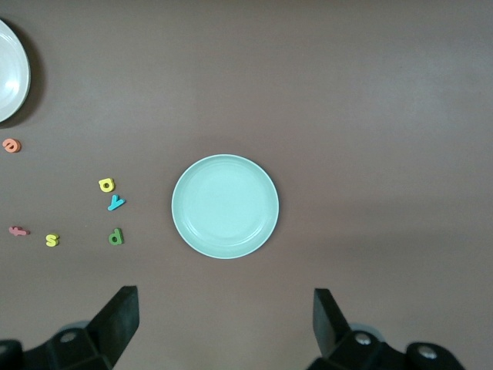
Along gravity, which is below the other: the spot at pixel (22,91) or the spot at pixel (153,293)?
The spot at pixel (153,293)
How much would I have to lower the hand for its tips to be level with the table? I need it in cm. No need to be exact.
41 cm
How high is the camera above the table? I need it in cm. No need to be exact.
56 cm
